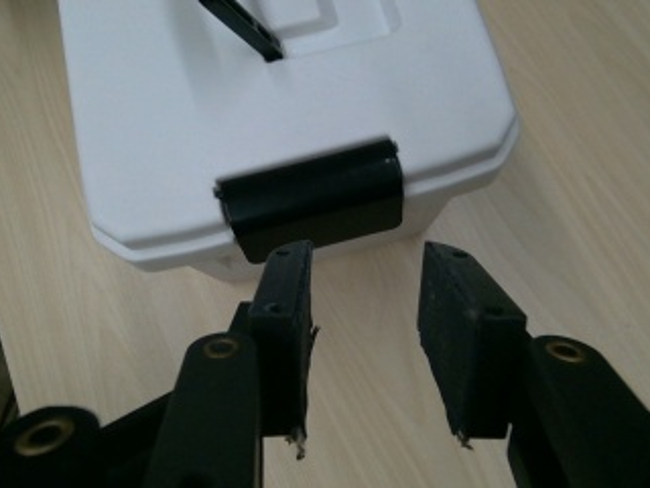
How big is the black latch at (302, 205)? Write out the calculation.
Actual size ≈ 6.6 cm
Edges: (230, 224), (401, 180)
Size in pixels = √((401 - 230)² + (224 - 180)²) = 177 px
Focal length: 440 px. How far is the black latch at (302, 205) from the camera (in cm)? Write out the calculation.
Depth = focal length · actual size / size in pixels = 440 · 6.6 / 177 = 16.4 cm
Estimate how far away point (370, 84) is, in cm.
17.5
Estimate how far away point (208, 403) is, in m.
0.057
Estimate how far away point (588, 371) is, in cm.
6.3
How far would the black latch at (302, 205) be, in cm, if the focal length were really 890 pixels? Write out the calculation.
Depth = focal length · actual size / size in pixels = 890 · 6.6 / 177 = 33.2 cm
